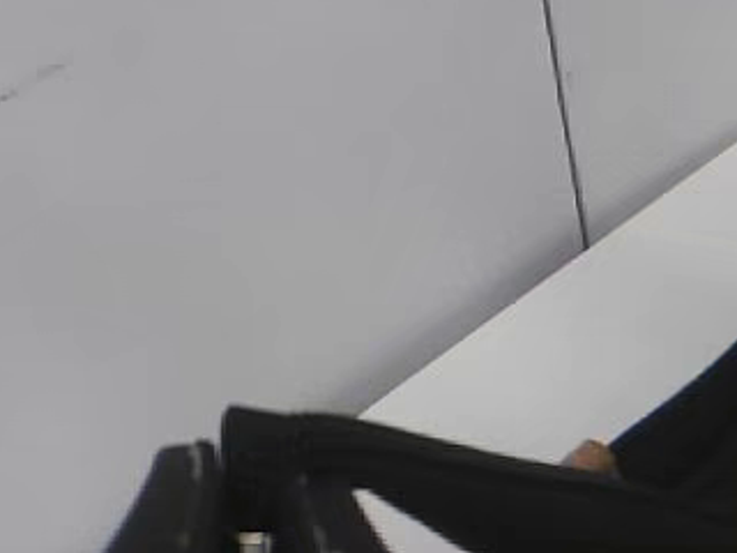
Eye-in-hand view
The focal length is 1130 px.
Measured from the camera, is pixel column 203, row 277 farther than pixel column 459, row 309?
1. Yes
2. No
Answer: 2.
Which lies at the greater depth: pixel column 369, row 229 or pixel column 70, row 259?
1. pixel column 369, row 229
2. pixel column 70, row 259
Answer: 1.
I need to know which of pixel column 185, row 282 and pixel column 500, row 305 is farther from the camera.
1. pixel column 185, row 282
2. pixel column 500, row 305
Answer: 2.
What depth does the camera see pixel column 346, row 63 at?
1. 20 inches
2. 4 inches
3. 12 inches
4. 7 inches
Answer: 1.
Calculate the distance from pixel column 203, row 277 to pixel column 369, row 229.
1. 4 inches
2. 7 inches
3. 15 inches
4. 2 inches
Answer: 1.
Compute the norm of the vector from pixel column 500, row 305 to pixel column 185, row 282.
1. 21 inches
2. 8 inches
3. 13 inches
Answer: 2.
